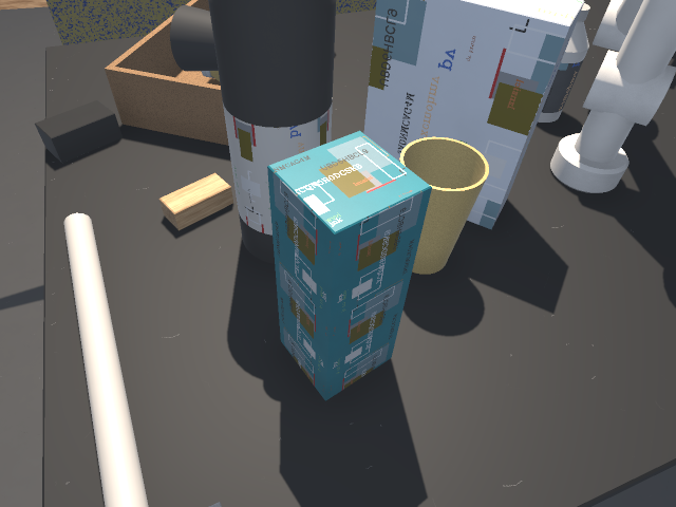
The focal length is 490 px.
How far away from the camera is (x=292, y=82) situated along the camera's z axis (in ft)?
1.119

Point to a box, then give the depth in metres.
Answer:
(343,256), 0.265 metres

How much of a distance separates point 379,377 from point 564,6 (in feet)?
1.096

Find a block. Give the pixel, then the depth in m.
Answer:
(196, 201), 0.498 m

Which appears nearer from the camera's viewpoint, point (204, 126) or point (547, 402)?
point (547, 402)

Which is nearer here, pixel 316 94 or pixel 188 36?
pixel 316 94

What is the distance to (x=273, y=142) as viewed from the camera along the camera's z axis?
37.4cm

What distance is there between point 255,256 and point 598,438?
1.090 ft

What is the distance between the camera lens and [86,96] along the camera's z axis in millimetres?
669

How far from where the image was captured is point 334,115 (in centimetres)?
66.4

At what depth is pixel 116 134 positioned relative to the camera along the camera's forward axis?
1.967 ft

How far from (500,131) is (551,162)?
0.189 m

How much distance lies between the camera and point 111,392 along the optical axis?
1.166 feet

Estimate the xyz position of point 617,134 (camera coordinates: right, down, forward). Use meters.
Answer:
(0.304, -0.129, 0.531)

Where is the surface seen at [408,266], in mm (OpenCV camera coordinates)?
(46, 9, 321)

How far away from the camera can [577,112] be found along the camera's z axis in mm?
698

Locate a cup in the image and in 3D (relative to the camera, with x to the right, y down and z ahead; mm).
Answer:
(444, 203), at (86, -41, 397)

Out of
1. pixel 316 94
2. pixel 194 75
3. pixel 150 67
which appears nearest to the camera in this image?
pixel 316 94

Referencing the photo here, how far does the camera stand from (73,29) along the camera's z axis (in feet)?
3.289

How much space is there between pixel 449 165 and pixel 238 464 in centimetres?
30.6
